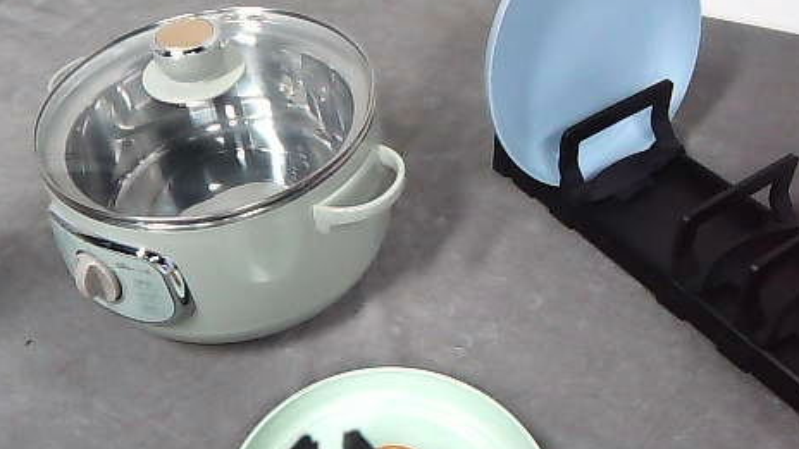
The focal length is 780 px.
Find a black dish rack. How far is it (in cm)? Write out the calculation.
Position in the image: (732, 262)
Edges: (671, 312), (797, 159)
Apparent span = sqrt((797 - 671)^2 + (312 - 159)^2) = 198 px
True span: about 13.3 cm
Distance from the camera = focal length * true span / apparent span = 780 * 13.3 / 198 = 52.4 cm
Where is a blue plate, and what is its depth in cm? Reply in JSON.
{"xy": [598, 18], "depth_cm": 59.8}
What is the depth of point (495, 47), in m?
0.55
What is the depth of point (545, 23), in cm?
57.8
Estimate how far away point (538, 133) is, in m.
0.61
